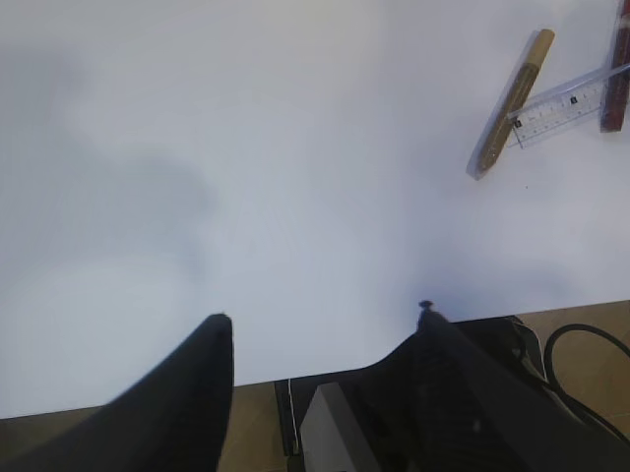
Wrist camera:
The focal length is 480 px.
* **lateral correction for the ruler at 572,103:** Right.
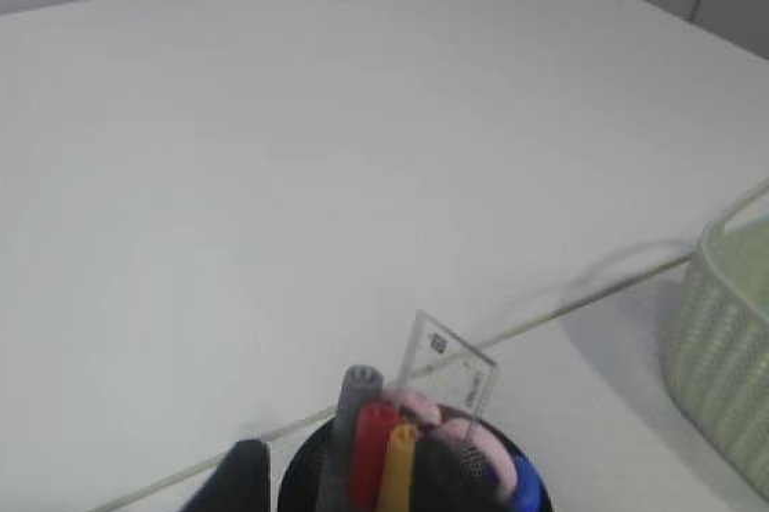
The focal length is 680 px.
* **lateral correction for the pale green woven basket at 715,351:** Right.
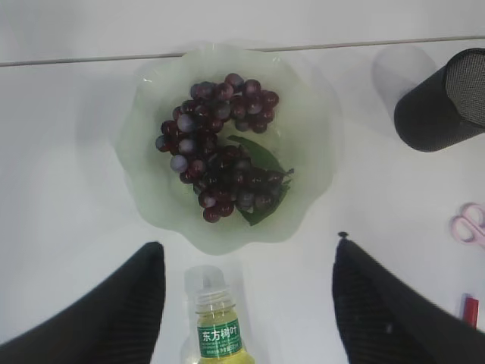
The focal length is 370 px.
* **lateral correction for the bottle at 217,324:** Left.
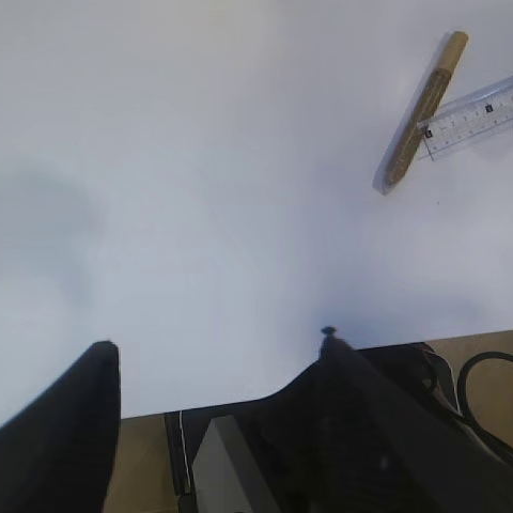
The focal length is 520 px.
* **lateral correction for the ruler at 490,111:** Right.
